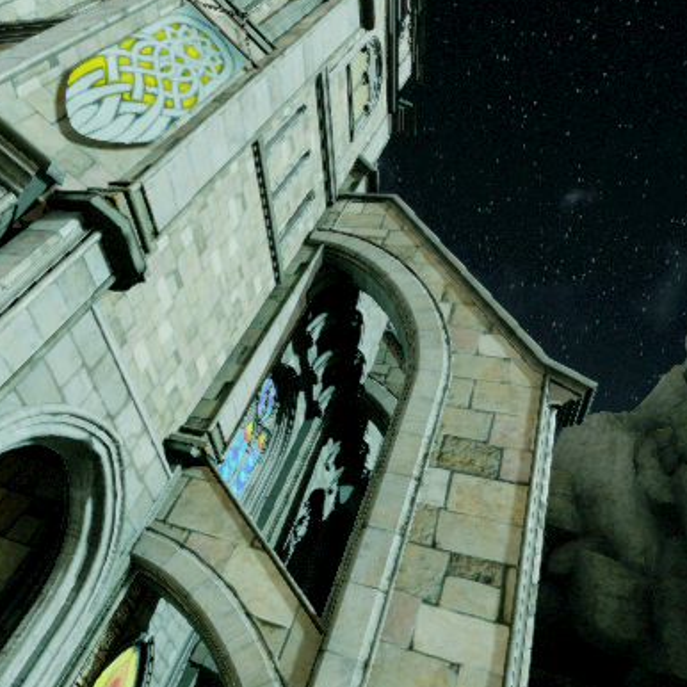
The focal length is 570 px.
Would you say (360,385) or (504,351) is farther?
(360,385)

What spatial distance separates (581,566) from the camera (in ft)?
57.0

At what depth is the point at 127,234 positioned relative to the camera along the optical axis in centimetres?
621

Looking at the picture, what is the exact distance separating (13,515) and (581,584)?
1560cm

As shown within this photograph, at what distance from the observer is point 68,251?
5790 millimetres

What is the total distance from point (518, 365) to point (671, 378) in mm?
16335

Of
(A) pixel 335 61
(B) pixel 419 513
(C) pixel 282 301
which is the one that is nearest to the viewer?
(B) pixel 419 513

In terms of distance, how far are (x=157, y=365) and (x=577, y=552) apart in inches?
602

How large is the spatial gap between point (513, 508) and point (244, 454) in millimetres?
6619

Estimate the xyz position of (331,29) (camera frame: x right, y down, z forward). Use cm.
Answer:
(-35, -619, 1237)

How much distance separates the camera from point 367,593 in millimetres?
6851

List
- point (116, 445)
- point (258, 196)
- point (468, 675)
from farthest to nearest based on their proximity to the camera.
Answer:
1. point (258, 196)
2. point (116, 445)
3. point (468, 675)

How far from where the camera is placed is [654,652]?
15.3 m

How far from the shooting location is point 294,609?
6827 millimetres

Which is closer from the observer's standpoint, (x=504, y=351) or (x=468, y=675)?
(x=468, y=675)

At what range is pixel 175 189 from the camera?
299 inches

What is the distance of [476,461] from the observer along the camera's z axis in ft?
27.8

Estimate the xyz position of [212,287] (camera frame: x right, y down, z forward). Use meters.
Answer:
(-2.32, -0.93, 9.87)

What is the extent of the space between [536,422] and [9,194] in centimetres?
765

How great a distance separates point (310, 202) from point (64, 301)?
898 cm

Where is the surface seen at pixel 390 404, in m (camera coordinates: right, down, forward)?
(1.16, 1.70, 15.26)

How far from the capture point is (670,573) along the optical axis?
1670 cm

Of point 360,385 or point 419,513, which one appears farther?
point 360,385
